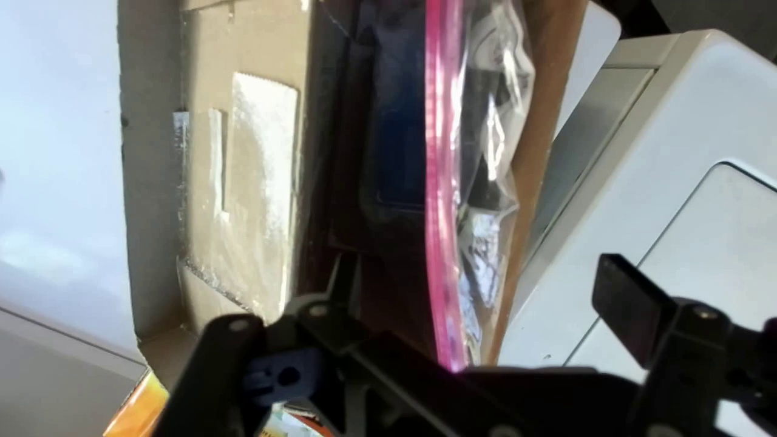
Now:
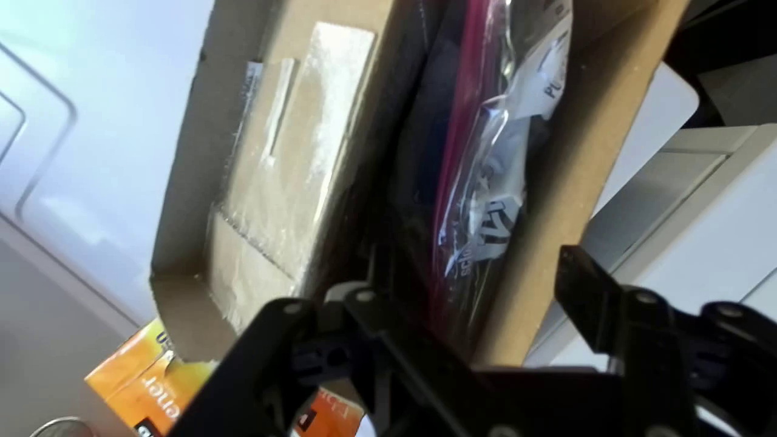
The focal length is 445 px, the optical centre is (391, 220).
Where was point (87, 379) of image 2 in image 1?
[106, 434]
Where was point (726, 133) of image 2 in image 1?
[653, 44]
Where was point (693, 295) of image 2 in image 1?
[642, 210]
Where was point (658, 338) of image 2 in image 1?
on the gripper
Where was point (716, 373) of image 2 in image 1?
on the gripper
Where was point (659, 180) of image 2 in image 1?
[599, 100]
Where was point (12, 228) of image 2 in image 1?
out of view
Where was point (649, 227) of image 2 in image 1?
[595, 153]
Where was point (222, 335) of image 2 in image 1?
hidden
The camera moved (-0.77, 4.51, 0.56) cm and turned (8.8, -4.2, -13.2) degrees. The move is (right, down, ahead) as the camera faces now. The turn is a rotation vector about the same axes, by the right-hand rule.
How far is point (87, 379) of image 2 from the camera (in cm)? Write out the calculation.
Same point in image 1: (106, 434)
Lens distortion: small
Corrected for the turn = (106, 434) rotated by (-8.8, 4.2, 13.2) degrees = (81, 439)
Disparity in y = 439 - 379 = 60 px
Pixels from centre = 439 - 220 = 219 px
Depth = (focal length * move down - pixels from centre * move ahead) / disparity = (445 * 4.51 - 219 * 0.56) / 60 = (2006.95 - 122.64) / 60 = 1884.31 / 60 = 31.4 cm
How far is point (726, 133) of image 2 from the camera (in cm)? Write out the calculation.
Same point in image 1: (653, 44)
Lens distortion: small
Corrected for the turn = (653, 44) rotated by (-8.8, 4.2, 13.2) degrees = (714, 179)
Disparity in y = 179 - 133 = 46 px
Pixels from centre = 179 - 220 = -41 px
Depth = (focal length * move down - pixels from centre * move ahead) / disparity = (445 * 4.51 - (-41) * 0.56) / 46 = (2006.95 - (-22.96)) / 46 = 2029.91 / 46 = 44.1 cm
